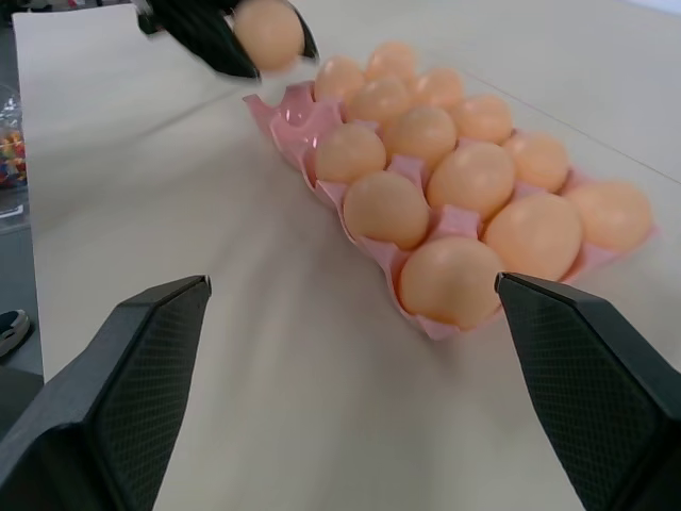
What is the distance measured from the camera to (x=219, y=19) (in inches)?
9.68

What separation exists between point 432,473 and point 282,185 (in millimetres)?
190

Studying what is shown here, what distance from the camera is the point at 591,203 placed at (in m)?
0.205

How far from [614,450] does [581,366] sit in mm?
13

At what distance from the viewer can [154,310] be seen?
0.238 ft

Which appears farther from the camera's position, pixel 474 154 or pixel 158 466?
pixel 474 154

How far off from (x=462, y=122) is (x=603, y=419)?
0.216m

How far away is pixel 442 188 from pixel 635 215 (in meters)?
0.091

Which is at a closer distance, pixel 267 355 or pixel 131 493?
pixel 131 493

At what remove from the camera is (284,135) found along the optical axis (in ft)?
0.829

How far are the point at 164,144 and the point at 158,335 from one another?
276 mm

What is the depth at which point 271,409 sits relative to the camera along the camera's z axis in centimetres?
16.9

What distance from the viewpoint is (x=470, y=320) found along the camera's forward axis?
0.164 m

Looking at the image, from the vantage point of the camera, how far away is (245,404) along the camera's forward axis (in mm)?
170

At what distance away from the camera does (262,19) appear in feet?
0.842

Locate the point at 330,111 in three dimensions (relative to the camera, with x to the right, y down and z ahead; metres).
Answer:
(-0.003, -0.090, 0.262)

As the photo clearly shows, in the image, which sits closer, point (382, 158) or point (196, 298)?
point (196, 298)

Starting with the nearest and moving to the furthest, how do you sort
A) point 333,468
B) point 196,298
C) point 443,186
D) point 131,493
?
point 131,493 → point 196,298 → point 333,468 → point 443,186

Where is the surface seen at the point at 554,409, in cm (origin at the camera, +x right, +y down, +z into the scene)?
(4.1, 2.9, 7.8)

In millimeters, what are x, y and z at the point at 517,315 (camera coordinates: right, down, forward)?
(41, 14, 95)

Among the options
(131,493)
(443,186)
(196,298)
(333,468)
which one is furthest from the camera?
(443,186)

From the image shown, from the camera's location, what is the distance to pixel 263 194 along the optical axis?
0.883ft
